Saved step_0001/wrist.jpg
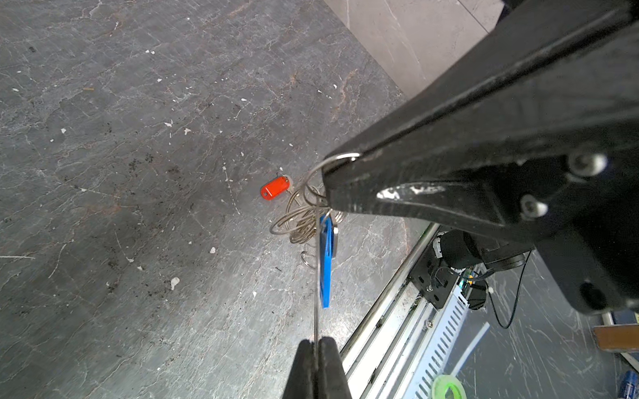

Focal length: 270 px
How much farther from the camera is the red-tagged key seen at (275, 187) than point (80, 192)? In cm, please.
It's 10.1 cm deeper.
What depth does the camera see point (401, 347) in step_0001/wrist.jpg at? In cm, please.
Estimated at 38.3 cm.
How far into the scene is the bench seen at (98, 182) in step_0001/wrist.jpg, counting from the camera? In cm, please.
Looks like 31.2 cm.
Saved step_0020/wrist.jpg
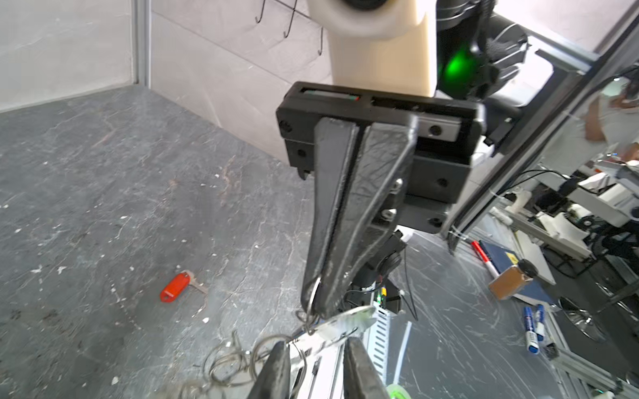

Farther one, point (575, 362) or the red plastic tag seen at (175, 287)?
Point (575, 362) lies farther out.
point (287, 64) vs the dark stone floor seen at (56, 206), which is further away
That's point (287, 64).
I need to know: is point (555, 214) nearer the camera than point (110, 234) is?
no
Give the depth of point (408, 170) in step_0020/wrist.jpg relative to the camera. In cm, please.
About 13.0 cm from the camera.
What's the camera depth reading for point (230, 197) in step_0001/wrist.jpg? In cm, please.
It's about 37.2 cm away.
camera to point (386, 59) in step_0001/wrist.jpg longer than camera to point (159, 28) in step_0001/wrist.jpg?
yes
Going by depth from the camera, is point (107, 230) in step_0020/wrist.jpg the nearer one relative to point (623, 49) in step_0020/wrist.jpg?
yes
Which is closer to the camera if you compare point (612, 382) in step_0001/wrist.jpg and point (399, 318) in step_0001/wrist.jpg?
Point (399, 318) in step_0001/wrist.jpg is the nearer one.
